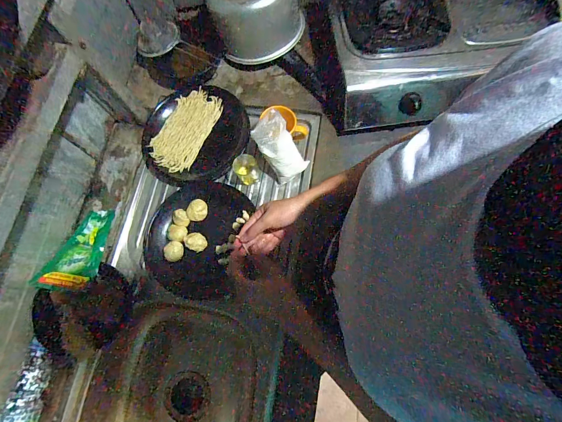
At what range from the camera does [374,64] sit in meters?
0.601

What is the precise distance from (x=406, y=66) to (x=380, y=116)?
107mm

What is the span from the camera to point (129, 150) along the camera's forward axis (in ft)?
2.329

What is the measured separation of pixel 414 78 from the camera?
1.979 feet

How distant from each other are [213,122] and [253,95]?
122mm

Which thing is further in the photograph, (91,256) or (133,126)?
(133,126)

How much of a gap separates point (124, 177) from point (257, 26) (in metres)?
0.473

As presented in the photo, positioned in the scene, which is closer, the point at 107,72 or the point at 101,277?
the point at 101,277

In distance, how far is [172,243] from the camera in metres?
0.624

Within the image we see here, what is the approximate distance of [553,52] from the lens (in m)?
0.203

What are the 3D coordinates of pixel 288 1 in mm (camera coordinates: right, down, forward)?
(17, -450, 629)

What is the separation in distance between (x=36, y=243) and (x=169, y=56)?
0.514 metres

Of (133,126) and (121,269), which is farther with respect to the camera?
(133,126)

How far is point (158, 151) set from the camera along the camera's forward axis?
2.306 ft

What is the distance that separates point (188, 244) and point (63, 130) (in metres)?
0.337

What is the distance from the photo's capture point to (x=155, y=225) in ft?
2.099

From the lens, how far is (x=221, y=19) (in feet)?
2.195

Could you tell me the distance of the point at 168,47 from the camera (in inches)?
27.85

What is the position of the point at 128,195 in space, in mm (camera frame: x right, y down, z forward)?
(-353, -36, 676)

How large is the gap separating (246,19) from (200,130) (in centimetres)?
27.2

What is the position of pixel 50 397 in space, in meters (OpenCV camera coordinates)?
(-0.446, 0.361, 0.566)
